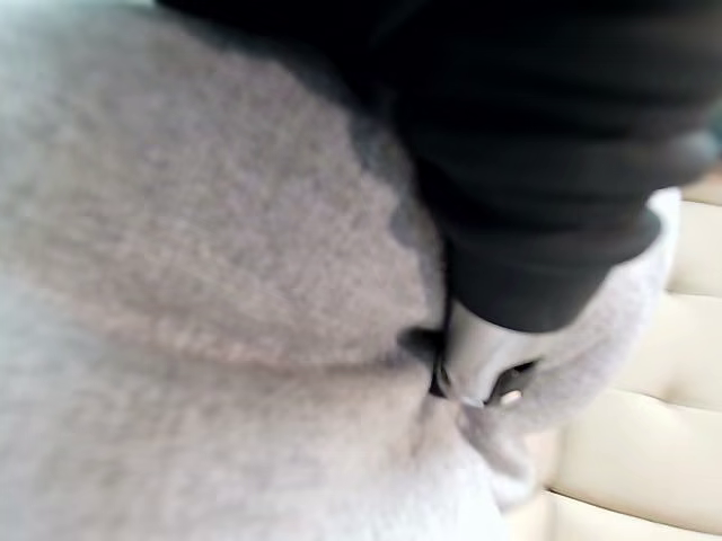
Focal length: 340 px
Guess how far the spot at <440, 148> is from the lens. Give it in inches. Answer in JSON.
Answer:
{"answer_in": 2.4}
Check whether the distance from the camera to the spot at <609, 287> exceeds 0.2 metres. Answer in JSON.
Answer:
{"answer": false}
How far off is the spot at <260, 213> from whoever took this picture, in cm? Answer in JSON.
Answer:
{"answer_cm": 6.2}
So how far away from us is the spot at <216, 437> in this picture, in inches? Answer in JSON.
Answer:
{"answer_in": 2.4}
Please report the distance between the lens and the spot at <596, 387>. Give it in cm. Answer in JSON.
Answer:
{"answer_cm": 9.5}
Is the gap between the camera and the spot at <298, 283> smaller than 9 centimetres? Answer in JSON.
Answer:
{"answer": true}
